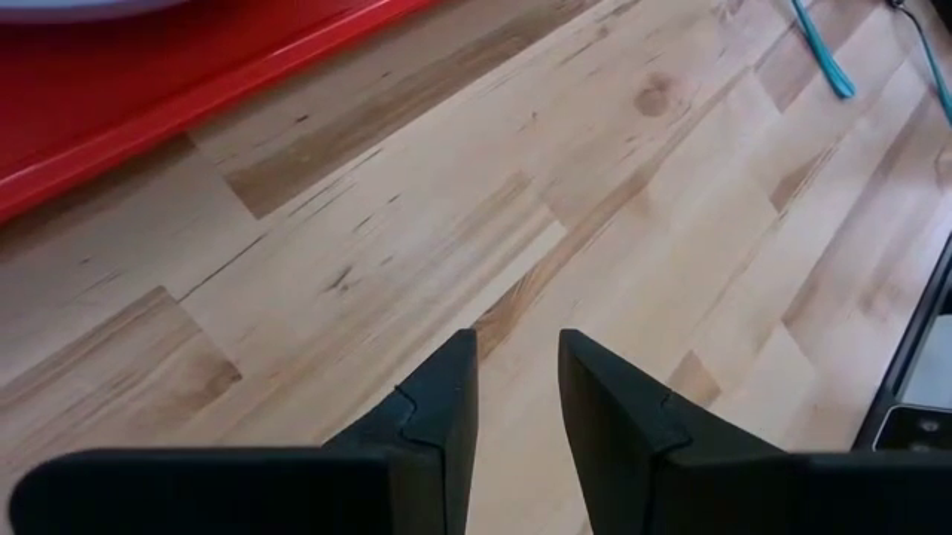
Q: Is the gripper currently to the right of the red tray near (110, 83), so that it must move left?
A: Yes
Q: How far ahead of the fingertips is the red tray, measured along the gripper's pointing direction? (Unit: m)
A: 0.089
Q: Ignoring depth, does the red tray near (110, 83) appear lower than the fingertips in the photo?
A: No
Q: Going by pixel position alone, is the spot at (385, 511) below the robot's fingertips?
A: Yes
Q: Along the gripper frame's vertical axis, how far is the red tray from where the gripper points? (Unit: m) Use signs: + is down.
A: -0.060
